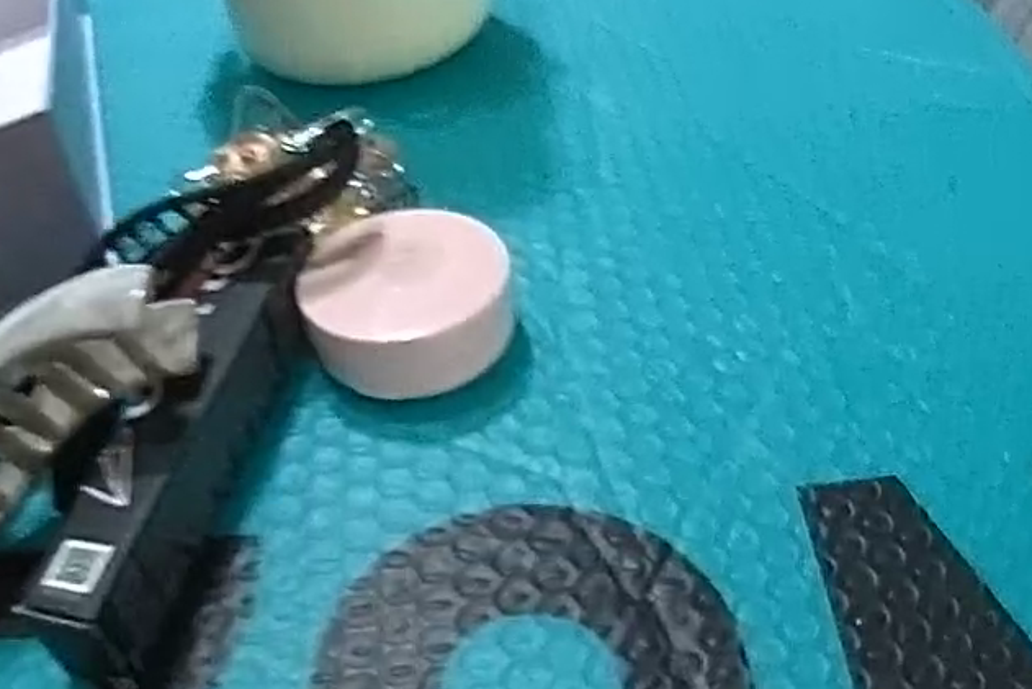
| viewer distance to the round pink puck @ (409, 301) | 0.220m |
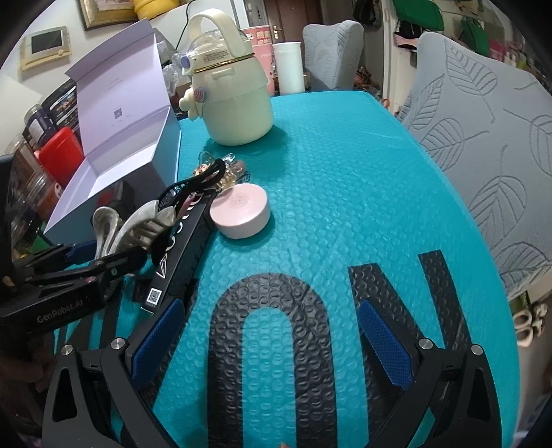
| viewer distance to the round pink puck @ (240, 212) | 0.163m |
